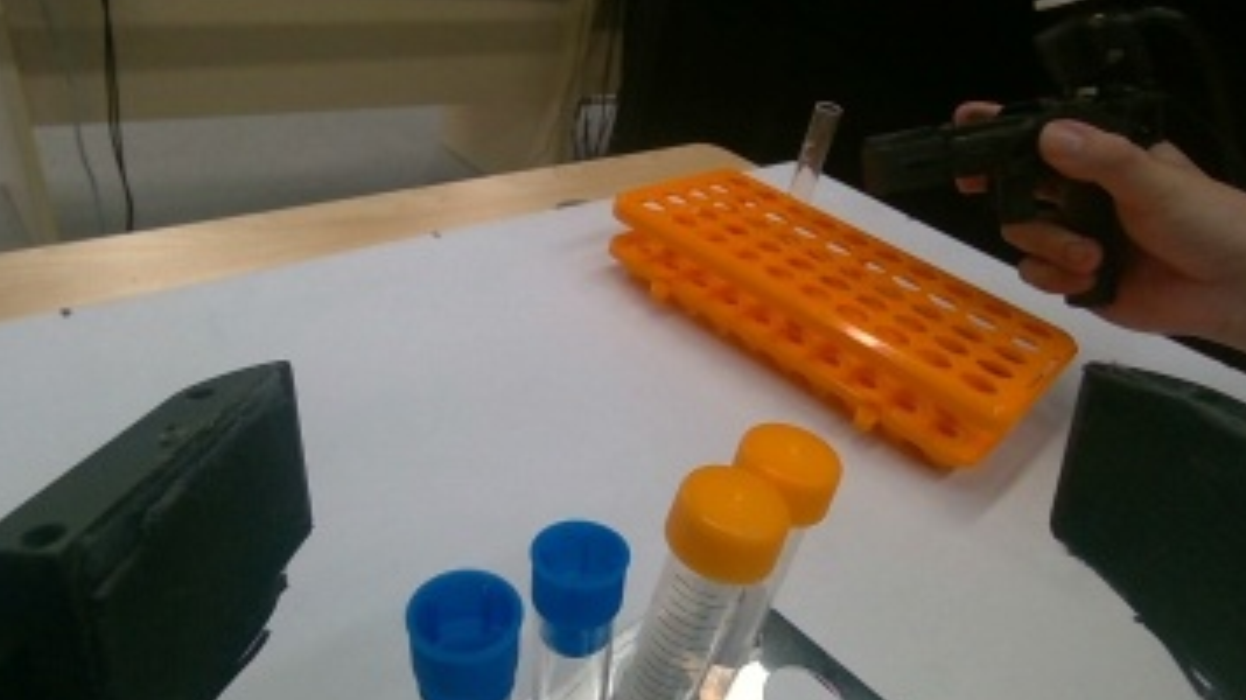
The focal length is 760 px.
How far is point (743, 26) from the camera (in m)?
1.463
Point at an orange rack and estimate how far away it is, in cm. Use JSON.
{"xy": [936, 362], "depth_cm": 36.5}
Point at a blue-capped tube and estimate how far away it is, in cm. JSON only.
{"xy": [579, 551], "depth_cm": 12.8}
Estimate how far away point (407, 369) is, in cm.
36.0
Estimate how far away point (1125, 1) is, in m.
0.351
